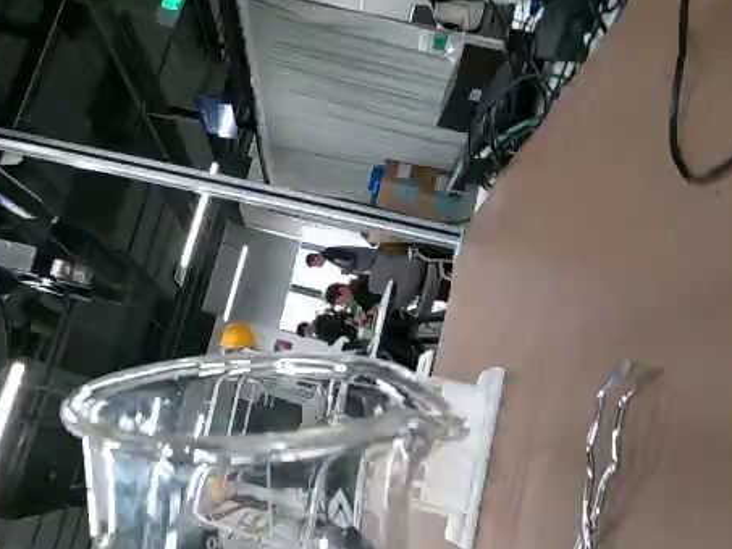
sensor-to-point at (446, 454) distance (m)	0.762
the point at (291, 368) / the point at (571, 176) distance (m)	0.607
est. distance the point at (278, 504) to the point at (147, 372) (m)	0.061
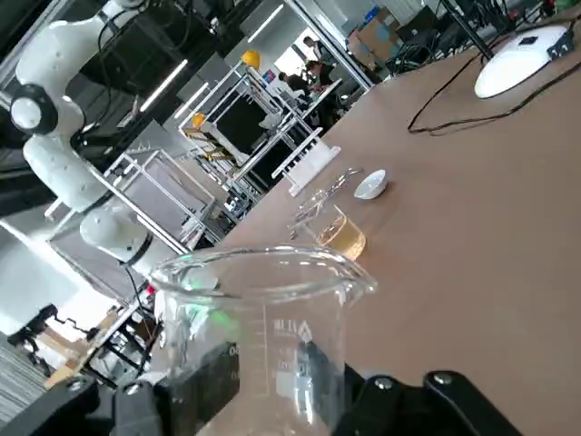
sensor-to-point at (60, 189) distance (m)	0.924
the point at (201, 272) / the point at (270, 223) distance (m)	0.969
est. distance the point at (499, 346) to the point at (497, 411) (m)	0.187
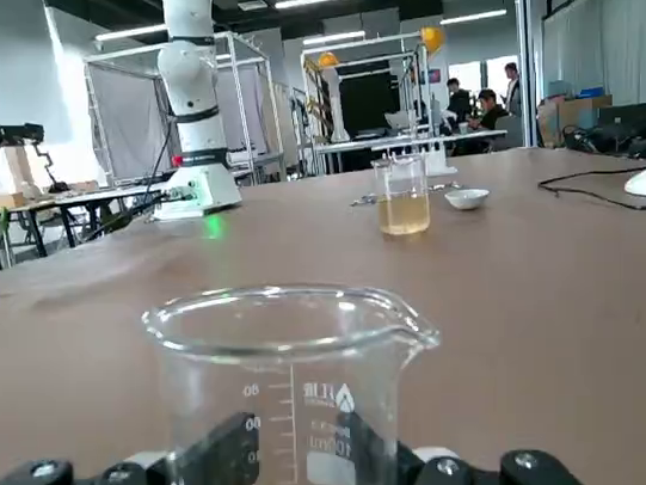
sensor-to-point at (191, 102) distance (m)	1.081
the point at (503, 189) / the point at (376, 283) distance (m)	0.545
est. distance the point at (16, 213) to the point at (191, 102) (m)	2.453
